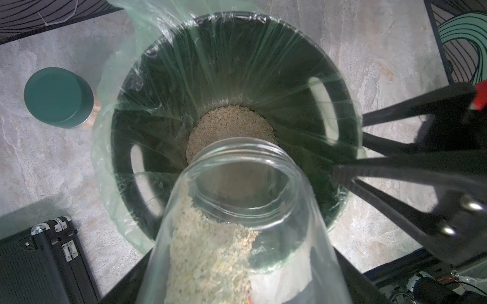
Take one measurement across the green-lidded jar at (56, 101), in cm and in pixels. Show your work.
Real span ≈ 8.1 cm
Opposite edges: (49, 124), (67, 70)
Span in pixels = √((67 − 49)² + (124 − 70)²) = 57 px
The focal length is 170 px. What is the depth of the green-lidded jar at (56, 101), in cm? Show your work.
Depth = focal length × real span ÷ span in pixels = 170 × 8.1 ÷ 57 = 24.2 cm
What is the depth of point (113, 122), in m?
0.148
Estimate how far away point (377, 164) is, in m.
0.115
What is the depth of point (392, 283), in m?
0.392
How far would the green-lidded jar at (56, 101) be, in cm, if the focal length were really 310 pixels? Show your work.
Depth = focal length × real span ÷ span in pixels = 310 × 8.1 ÷ 57 = 44.1 cm
